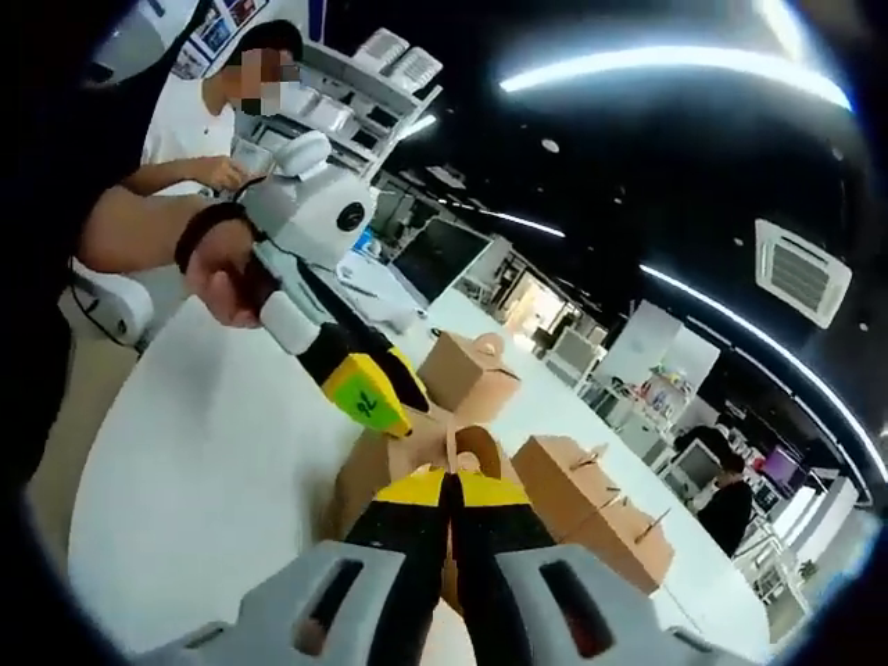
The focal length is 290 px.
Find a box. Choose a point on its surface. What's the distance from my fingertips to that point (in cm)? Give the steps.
Where the fingertips would meet: pixel (474, 454), depth ≈ 12.8 cm
Box: pixel (466, 378), depth ≈ 35.9 cm
Forward = object depth - fingertip depth = 35.9 - 12.8 = 23.1 cm
Right of the fingertips ≈ 1.0 cm
Down from the fingertips ≈ -0.2 cm
Total distance = sqrt(forward^2 + right^2 + down^2) = sqrt(23.1^2 + 1.0^2 + (-0.2)^2) = 23.1 cm
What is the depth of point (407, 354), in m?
0.48
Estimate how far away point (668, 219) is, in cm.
231.3
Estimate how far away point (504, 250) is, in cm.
503.4
